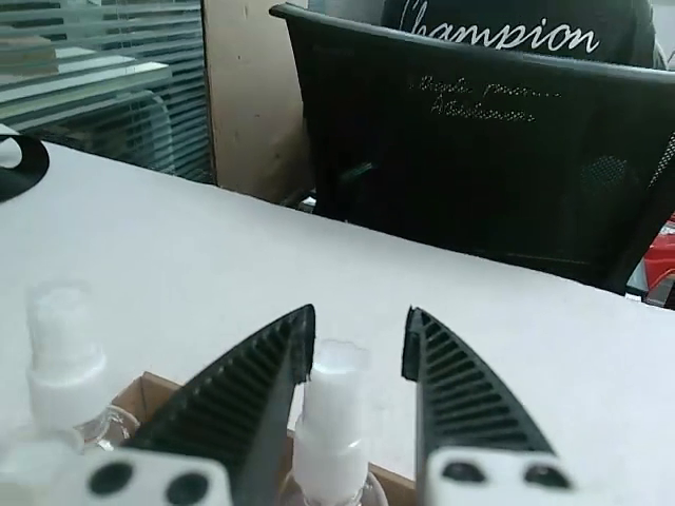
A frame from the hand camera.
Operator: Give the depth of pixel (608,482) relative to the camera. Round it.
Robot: 28 centimetres
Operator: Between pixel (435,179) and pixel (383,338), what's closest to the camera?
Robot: pixel (383,338)
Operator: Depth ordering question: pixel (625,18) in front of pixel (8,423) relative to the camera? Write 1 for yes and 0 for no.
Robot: 0
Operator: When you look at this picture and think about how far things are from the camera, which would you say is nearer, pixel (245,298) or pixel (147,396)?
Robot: pixel (147,396)
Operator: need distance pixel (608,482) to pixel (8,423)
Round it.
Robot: 35 centimetres
